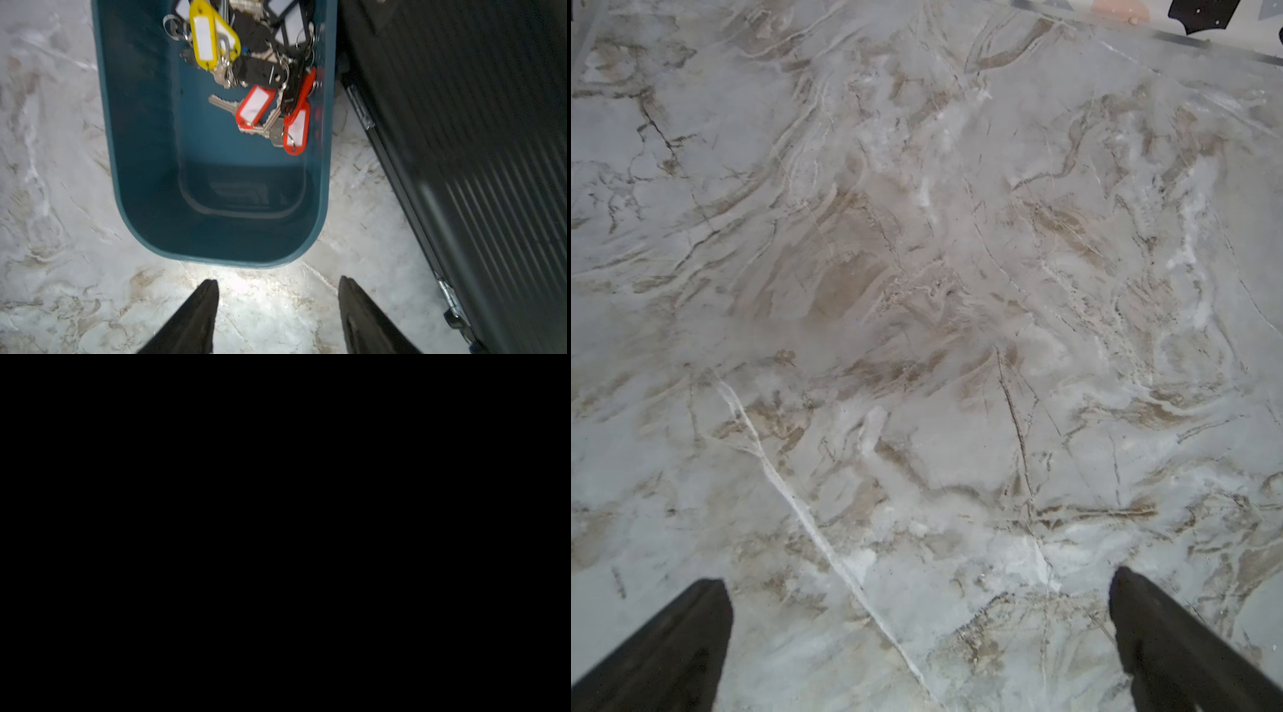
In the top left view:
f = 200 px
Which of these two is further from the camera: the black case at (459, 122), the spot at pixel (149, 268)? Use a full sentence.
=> Looking at the black case at (459, 122) and the spot at pixel (149, 268), the one further back is the spot at pixel (149, 268).
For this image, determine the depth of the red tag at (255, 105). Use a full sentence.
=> The red tag at (255, 105) has a depth from the camera of 19.0cm.
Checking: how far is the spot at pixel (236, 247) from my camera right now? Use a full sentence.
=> From the look of it, the spot at pixel (236, 247) is 16.5cm from the camera.
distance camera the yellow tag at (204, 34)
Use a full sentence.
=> The range from the camera to the yellow tag at (204, 34) is 17.5cm.
